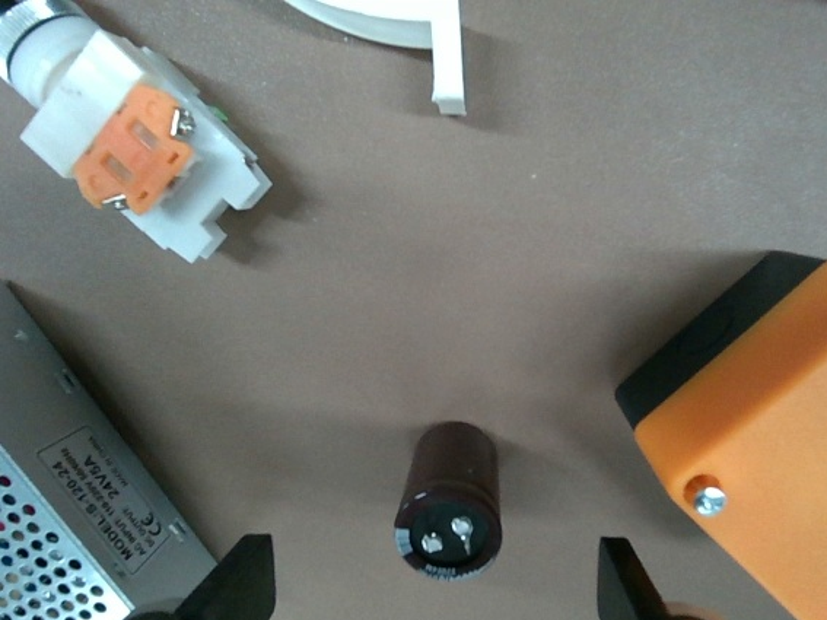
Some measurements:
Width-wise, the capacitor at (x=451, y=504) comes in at 0.027 m.
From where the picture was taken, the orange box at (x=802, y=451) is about 0.123 m away.
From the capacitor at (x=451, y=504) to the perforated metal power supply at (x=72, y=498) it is 0.117 m.
